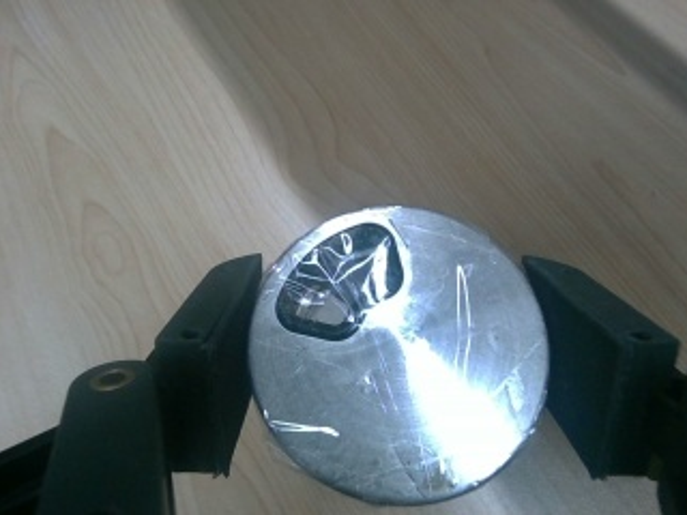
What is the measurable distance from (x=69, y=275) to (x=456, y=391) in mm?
275

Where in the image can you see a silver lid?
[432,387]

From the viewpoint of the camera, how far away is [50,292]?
277 mm

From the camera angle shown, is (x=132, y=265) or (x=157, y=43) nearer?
(x=132, y=265)

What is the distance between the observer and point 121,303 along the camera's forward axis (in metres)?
0.271

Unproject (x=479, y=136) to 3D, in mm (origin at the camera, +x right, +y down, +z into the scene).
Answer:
(87, -77, 296)

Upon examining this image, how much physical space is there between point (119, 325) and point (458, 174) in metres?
0.218

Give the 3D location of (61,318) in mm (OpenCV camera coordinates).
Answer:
(-163, 35, 270)

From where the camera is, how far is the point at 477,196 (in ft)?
0.912

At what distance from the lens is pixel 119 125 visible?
324mm

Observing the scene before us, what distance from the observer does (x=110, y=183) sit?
0.305 m

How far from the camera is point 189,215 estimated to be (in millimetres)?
290

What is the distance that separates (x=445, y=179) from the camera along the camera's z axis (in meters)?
0.284

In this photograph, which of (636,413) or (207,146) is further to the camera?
(207,146)

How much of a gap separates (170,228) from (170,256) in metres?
0.019

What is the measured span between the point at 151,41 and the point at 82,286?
197 mm

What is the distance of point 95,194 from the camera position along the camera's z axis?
0.992ft
